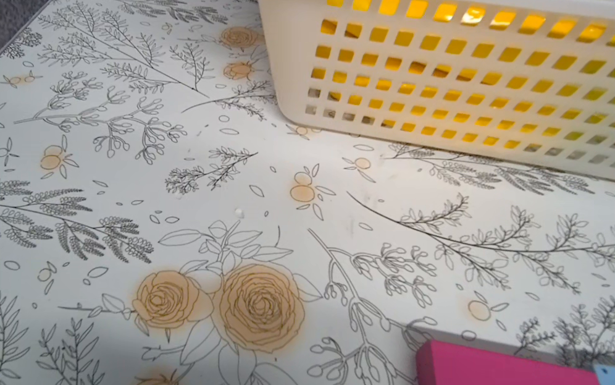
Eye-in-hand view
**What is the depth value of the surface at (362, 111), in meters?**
0.23 m

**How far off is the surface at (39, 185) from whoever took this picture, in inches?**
8 in

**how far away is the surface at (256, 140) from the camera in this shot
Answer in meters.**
0.24 m

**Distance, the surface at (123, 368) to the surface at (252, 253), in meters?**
0.07 m

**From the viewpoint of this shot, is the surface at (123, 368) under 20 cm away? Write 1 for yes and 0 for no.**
1

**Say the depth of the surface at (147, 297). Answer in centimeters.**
17 cm

